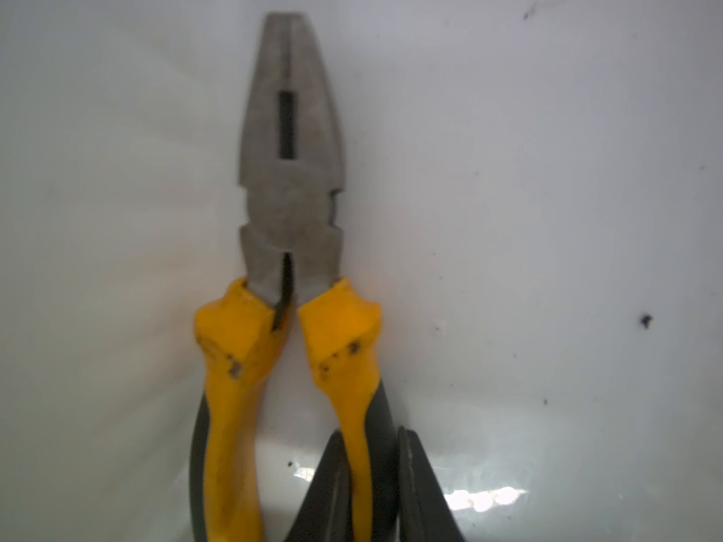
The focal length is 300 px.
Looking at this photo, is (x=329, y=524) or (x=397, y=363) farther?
(x=397, y=363)

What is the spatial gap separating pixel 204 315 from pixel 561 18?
0.11 meters

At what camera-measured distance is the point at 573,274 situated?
83 millimetres

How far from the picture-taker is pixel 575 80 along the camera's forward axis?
0.08 meters

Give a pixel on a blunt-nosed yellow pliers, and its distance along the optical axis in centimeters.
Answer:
(291,203), 7.2 centimeters

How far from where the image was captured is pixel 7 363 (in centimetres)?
10.0

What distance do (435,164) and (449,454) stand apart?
83mm

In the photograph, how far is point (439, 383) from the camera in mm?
92

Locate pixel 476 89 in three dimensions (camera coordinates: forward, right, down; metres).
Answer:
(0.079, 0.030, -0.044)

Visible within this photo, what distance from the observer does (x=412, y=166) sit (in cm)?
8.3

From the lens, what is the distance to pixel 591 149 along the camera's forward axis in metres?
0.08

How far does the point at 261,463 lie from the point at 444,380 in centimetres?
6.6

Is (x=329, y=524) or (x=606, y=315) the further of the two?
(x=606, y=315)

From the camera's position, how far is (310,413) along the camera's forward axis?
9.7cm

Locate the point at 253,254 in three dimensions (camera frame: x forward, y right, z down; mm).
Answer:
(75, -26, -4)

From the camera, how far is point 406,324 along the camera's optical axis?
3.52 inches

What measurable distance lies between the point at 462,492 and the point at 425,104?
0.11m
